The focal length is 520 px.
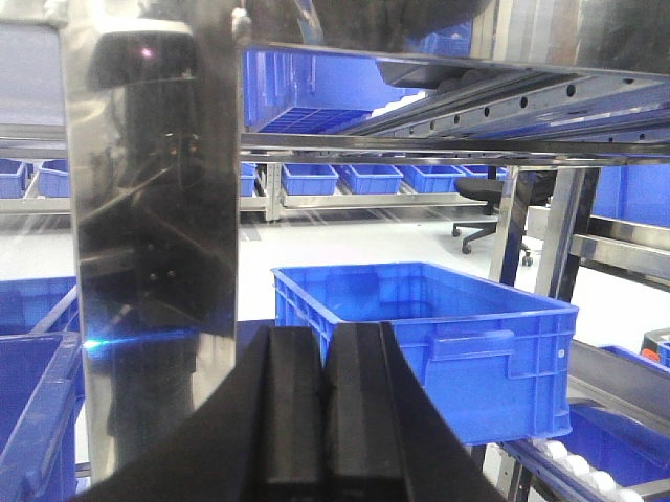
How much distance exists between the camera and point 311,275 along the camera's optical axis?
3.093ft

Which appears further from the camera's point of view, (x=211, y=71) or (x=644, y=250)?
(x=644, y=250)

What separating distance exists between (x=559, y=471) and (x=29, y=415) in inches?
24.30

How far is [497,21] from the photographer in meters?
0.217

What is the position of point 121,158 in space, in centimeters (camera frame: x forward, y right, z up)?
(18.2, -7.1, 2.4)

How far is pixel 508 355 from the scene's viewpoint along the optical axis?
0.641 meters

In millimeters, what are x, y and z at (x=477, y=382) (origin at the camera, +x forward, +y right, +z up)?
(626, 185, -187)

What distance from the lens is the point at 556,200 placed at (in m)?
0.949

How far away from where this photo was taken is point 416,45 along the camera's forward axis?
0.194 meters

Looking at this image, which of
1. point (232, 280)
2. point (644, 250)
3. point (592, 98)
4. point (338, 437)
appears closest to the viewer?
point (338, 437)

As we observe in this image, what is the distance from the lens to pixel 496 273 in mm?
1008

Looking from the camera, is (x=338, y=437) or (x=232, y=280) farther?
(x=232, y=280)

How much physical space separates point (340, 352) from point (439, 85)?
1.317ft

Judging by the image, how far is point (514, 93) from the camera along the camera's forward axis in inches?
15.76

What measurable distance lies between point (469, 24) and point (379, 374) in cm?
16.0

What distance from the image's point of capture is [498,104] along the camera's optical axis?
1.431ft

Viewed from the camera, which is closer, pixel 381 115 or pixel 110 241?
pixel 110 241

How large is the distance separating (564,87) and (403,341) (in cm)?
35.4

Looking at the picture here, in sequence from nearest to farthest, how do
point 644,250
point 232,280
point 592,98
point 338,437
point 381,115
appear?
point 338,437 < point 232,280 < point 592,98 < point 381,115 < point 644,250

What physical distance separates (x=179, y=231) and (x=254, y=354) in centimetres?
9.4

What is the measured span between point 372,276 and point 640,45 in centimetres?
76.5

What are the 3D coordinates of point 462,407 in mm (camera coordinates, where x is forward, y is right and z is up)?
(625, 166, -217)

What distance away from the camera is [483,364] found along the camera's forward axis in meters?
0.633
